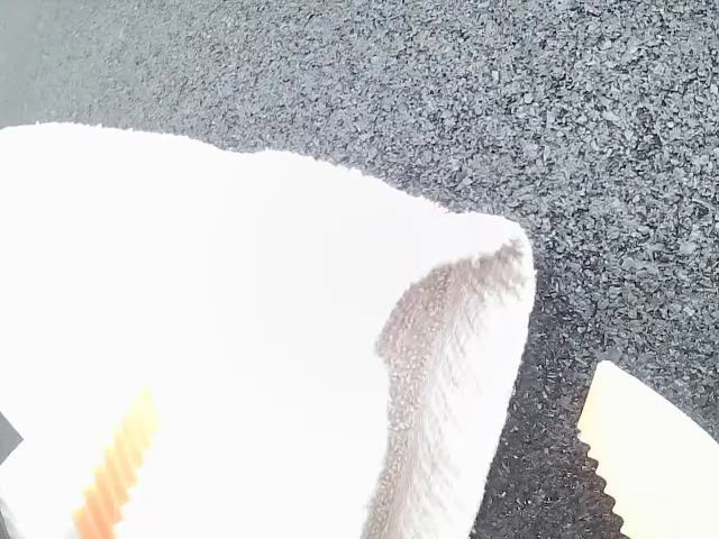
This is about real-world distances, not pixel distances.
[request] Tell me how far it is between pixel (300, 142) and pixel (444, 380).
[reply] 75 mm.
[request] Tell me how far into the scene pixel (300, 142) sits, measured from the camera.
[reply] 160 mm.
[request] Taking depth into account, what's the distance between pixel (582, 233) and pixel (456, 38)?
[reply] 57 mm.
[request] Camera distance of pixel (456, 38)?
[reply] 137 mm.
